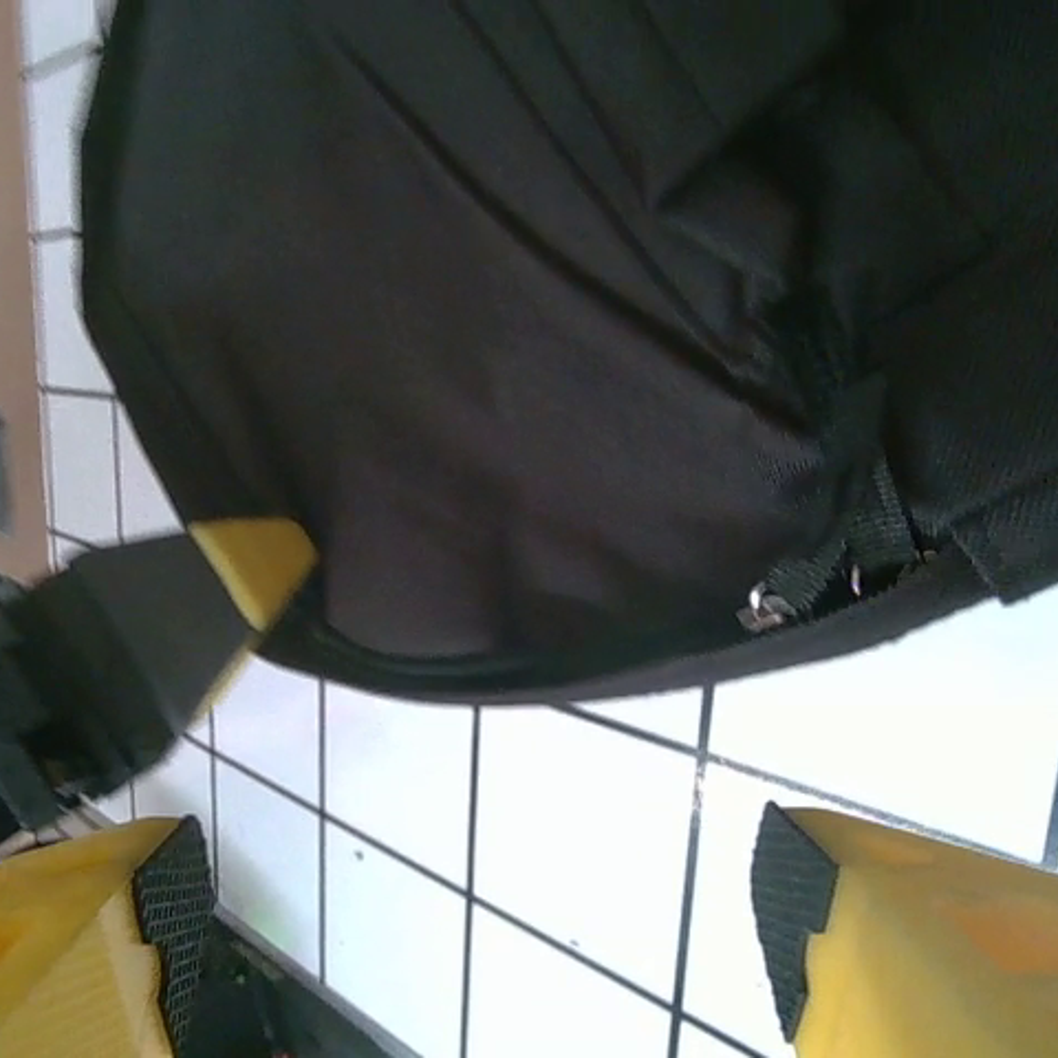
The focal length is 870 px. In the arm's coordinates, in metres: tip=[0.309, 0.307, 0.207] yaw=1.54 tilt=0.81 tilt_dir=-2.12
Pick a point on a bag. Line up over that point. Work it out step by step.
Bag: at (664, 342)
Spot straight below the gripper: (958, 604)
Offset right in the picture ~ -0.051 m
Offset up in the picture ~ 0.070 m
Picture right, in the arm's axes = (cos(yaw), sin(yaw)) = (cos(1.54), sin(1.54)) = (0.031, 1.000)
Picture up, in the arm's axes = (-sin(yaw), cos(yaw)) = (-1.000, 0.031)
Move = offset right * picture right + offset up * picture up = -0.051 * (0.031, 1.000) + 0.070 * (-1.000, 0.031) = (-0.072, -0.049) m
New position = tip + move = (0.309, 0.307) + (-0.072, -0.049) = (0.237, 0.258) m
Distance to move = sqrt((-0.072)**2 + (-0.049)**2) = 0.087 m
Lined up already (within 0.02 m)? 0.087 >= 0.02, so no
